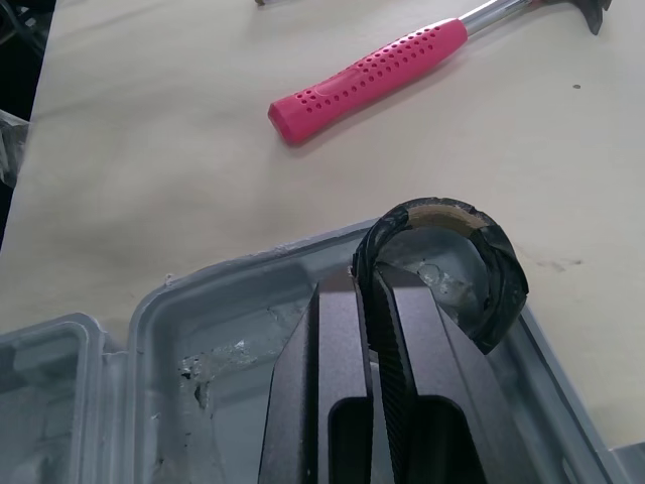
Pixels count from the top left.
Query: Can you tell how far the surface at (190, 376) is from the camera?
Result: 13.3 centimetres
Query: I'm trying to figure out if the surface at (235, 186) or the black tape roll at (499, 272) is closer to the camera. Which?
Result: the black tape roll at (499, 272)
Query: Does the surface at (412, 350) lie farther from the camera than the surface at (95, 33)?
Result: no
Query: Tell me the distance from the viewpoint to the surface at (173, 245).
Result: 17.0 centimetres
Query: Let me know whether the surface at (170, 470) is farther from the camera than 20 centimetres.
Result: no
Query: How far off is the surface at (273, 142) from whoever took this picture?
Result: 19.3 centimetres
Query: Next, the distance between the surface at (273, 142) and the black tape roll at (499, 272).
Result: 13.1 centimetres
